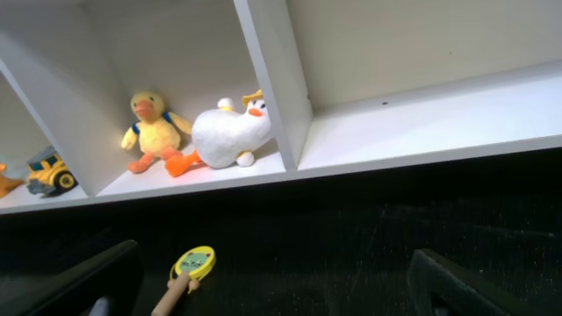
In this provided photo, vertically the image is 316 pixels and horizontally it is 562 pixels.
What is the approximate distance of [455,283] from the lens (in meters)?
0.076

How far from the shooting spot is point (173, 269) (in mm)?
356

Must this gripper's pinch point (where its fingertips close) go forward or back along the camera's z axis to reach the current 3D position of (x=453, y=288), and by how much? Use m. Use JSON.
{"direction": "back", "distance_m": 0.024}

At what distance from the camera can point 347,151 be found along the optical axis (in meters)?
0.331

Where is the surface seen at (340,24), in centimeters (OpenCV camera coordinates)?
(8.8, -19.8, 41.5)

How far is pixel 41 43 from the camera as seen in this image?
378mm

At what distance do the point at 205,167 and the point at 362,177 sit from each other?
227mm

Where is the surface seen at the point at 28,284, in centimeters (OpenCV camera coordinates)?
(-37.8, 18.7, 43.1)

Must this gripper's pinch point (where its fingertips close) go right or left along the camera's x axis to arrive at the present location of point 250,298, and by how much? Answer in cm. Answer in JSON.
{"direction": "left", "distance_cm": 3.0}

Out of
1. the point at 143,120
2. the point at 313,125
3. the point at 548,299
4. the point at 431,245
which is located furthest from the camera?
the point at 143,120

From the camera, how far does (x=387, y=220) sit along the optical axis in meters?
0.338

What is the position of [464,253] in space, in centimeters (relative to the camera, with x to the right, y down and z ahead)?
(17.7, 8.9, 27.3)

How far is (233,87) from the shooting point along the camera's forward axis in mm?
470

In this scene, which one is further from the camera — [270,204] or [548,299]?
[270,204]

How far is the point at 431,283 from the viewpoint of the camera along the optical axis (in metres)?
0.085

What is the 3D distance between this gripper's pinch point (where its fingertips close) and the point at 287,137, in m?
0.217

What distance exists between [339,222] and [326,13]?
0.293 m

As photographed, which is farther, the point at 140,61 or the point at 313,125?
the point at 140,61

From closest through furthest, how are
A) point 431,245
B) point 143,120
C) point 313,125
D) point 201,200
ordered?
1. point 431,245
2. point 313,125
3. point 143,120
4. point 201,200

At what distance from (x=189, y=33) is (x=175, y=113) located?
0.137 metres

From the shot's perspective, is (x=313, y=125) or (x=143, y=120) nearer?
(x=313, y=125)

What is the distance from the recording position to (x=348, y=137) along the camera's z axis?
14.30 inches

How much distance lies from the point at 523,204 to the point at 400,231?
129 millimetres

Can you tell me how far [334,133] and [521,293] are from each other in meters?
0.242

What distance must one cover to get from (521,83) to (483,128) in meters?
0.133

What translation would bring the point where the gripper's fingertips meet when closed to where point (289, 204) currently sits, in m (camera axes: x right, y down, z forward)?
(0.014, 0.033, 0.323)

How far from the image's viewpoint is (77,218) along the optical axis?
588 millimetres
